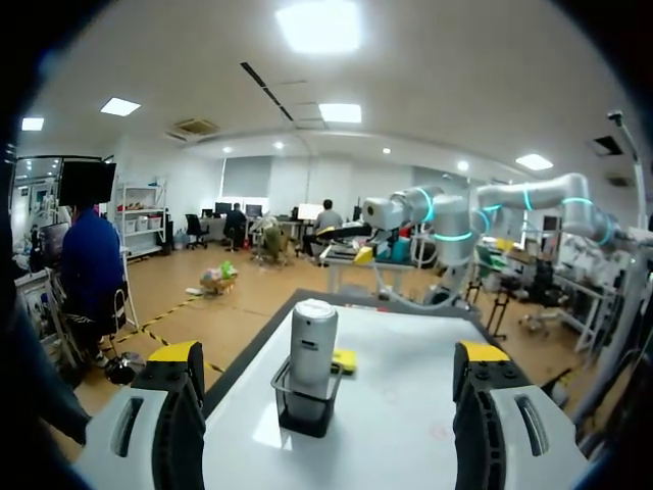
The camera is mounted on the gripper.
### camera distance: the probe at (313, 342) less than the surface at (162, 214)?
yes

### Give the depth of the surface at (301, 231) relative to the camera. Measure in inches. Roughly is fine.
roughly 192 inches

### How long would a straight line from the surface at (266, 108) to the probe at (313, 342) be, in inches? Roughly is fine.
roughly 139 inches

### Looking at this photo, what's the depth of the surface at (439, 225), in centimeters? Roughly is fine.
roughly 50 centimeters

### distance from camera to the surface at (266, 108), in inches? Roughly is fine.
roughly 105 inches

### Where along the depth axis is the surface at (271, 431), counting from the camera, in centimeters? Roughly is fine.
roughly 22 centimeters

